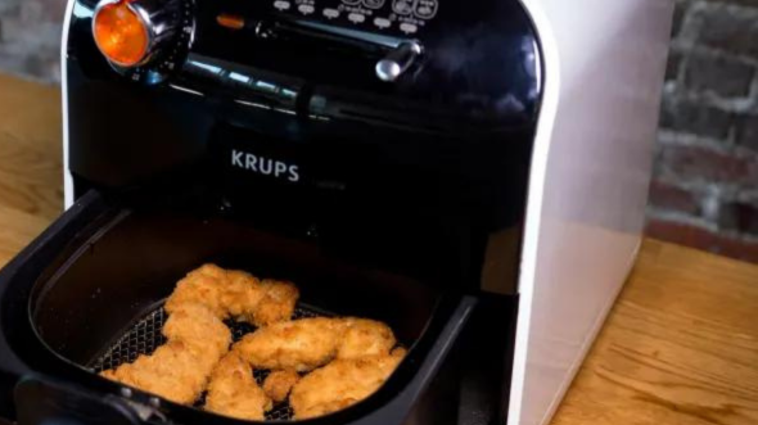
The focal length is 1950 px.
the depth at the point at x=470, y=12 (inches)? Leave out the unit. 36.1
Let me know the depth of the breaded chicken tender at pixel x=315, y=342. [inches] Leave out the unit. 38.9
Is the orange control dial at pixel x=129, y=23 at less than 94 in from the camera? yes
What depth would a depth sensor at the camera report for the point at x=238, y=45 (inches)? Leave out the unit. 37.8
how far away is the point at x=252, y=25 from the camera in this shot
[inches] Leave out the unit. 37.7
Give me the direct distance from the breaded chicken tender at pixel x=315, y=342 to the orange control dial at pixel x=129, y=23. [inches] Leave out the unit. 7.3
